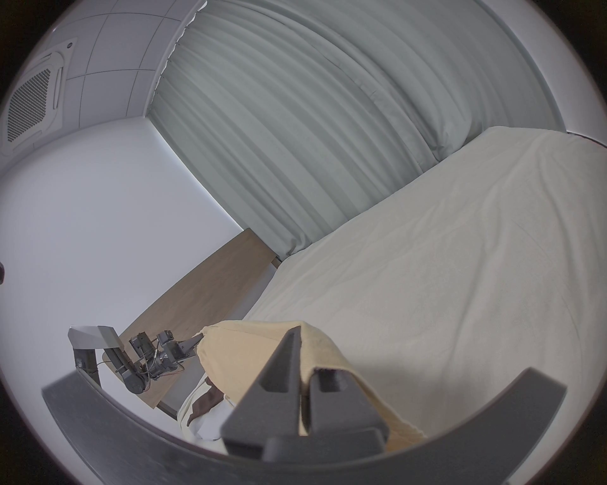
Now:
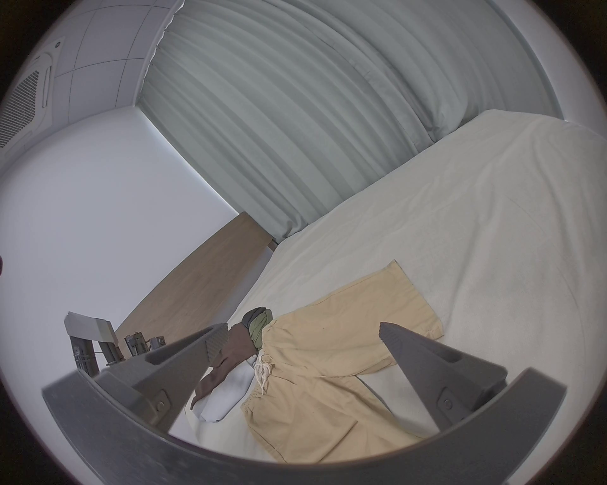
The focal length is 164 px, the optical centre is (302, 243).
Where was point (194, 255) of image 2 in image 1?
[197, 270]
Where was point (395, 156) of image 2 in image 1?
[399, 176]
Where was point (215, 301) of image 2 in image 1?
[216, 318]
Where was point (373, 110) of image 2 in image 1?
[378, 130]
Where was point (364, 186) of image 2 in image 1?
[368, 206]
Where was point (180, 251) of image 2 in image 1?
[183, 265]
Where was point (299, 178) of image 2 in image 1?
[304, 197]
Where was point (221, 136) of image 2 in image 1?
[228, 152]
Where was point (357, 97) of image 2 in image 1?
[362, 117]
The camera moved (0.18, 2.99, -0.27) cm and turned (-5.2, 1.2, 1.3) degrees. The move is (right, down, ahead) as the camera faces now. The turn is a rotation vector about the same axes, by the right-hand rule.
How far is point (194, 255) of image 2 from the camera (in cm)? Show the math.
Match in image 1: (197, 270)
Lens distortion: too large to triangulate
Depth ≈ 104.8 cm
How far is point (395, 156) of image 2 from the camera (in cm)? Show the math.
Match in image 1: (399, 176)
Lens distortion: too large to triangulate
Depth ≈ 90.6 cm
